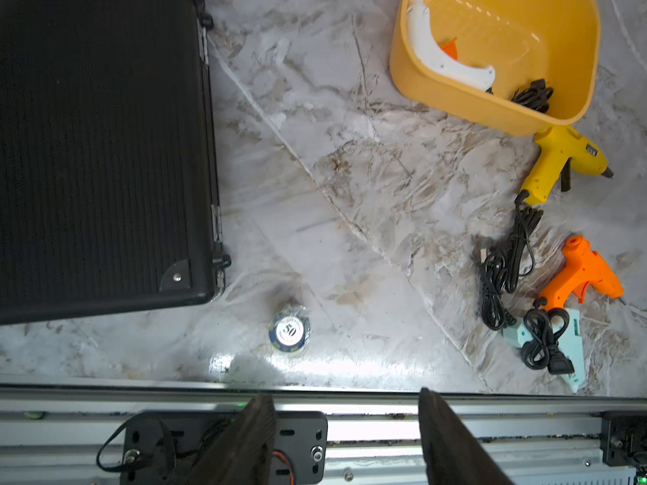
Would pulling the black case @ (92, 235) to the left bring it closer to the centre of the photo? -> No.
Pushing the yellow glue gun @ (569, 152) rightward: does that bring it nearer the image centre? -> No.
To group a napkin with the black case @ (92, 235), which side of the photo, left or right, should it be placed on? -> Left.
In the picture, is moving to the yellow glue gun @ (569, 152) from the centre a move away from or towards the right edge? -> Towards.
